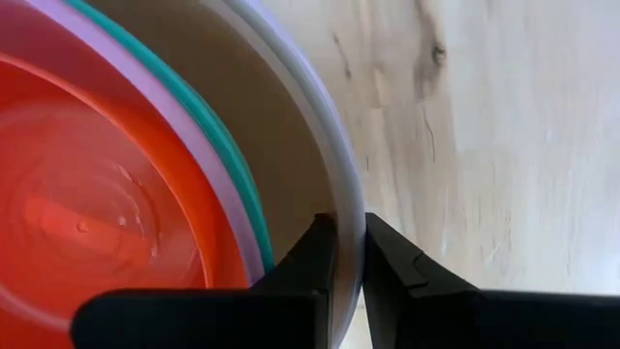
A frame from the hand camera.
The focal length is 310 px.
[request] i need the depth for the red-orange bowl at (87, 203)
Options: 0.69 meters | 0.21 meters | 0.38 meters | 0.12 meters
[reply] 0.12 meters
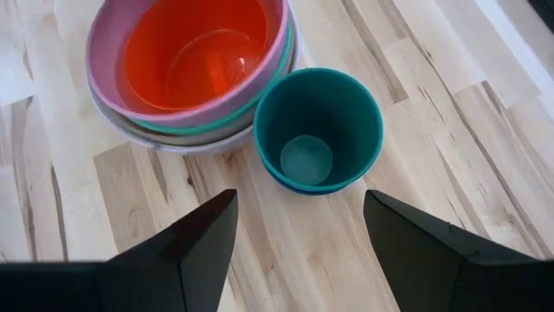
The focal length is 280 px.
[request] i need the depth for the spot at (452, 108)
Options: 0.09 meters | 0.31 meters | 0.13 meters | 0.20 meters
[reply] 0.31 meters
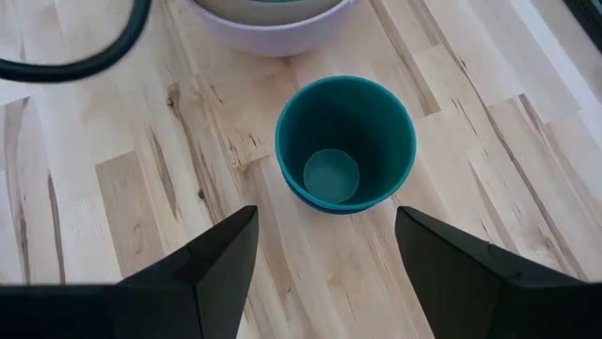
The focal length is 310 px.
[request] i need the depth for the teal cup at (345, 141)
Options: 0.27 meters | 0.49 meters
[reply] 0.27 meters
